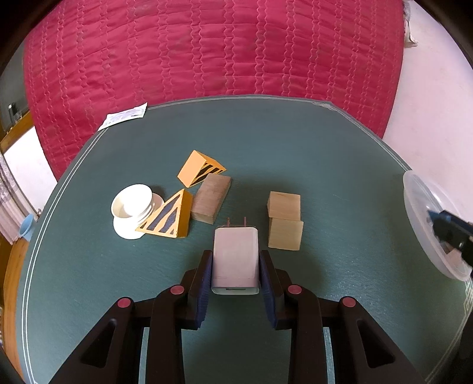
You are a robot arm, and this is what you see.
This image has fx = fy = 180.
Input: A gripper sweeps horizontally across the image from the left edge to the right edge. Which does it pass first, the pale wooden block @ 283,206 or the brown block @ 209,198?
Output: the brown block
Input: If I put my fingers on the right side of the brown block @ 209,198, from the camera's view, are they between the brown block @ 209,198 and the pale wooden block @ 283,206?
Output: yes
